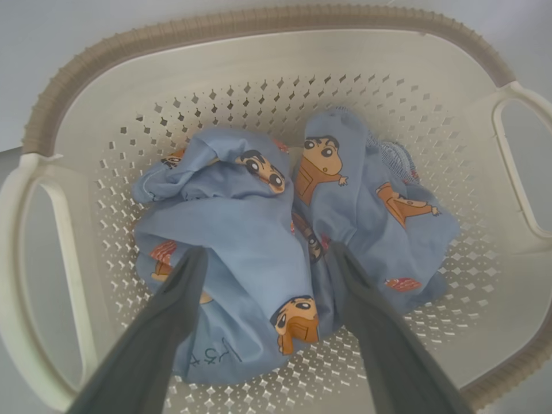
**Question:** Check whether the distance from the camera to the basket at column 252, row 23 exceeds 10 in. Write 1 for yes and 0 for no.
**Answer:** 0

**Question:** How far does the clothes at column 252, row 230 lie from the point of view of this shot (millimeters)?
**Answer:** about 170 mm

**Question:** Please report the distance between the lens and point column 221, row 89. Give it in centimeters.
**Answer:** about 19 cm

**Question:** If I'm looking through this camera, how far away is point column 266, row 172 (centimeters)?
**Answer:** about 19 cm

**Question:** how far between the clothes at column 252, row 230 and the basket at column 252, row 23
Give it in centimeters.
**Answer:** about 12 cm

